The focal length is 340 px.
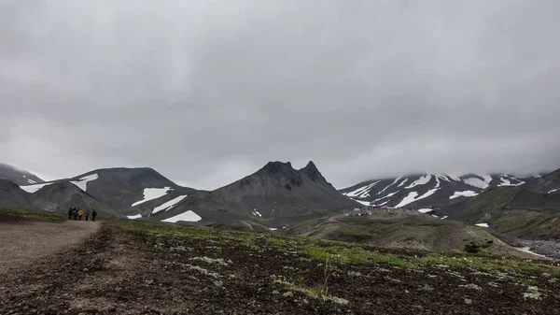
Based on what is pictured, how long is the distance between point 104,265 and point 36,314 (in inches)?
308

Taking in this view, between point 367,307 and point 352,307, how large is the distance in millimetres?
878

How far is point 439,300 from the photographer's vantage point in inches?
712

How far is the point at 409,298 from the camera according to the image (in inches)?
709

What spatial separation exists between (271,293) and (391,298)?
21.4ft

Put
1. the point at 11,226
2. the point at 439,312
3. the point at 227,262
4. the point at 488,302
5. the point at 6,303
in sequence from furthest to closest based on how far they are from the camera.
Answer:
the point at 11,226 > the point at 227,262 > the point at 488,302 > the point at 439,312 > the point at 6,303

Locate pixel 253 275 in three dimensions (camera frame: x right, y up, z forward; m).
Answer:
(-1.63, -7.21, 20.78)

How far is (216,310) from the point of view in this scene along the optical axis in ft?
42.3

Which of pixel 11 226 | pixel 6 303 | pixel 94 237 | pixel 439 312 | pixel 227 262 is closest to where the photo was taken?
pixel 6 303

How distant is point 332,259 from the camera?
32250 millimetres

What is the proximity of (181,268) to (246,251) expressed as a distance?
1324 cm

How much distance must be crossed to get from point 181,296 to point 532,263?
59.9 meters

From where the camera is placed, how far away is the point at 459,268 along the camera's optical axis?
33.4 meters

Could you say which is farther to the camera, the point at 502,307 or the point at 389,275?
the point at 389,275

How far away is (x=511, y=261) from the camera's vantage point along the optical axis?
51406mm

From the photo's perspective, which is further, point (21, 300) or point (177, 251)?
point (177, 251)

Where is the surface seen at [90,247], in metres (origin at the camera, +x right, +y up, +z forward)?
(-15.28, -7.21, 27.28)

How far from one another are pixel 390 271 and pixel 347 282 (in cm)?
789

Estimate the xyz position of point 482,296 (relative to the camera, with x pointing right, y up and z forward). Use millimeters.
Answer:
(11888, -8181, 19953)

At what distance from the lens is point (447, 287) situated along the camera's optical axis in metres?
22.1

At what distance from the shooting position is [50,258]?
21.5 metres

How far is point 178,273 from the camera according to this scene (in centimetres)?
1881

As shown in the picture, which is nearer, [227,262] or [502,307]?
[502,307]
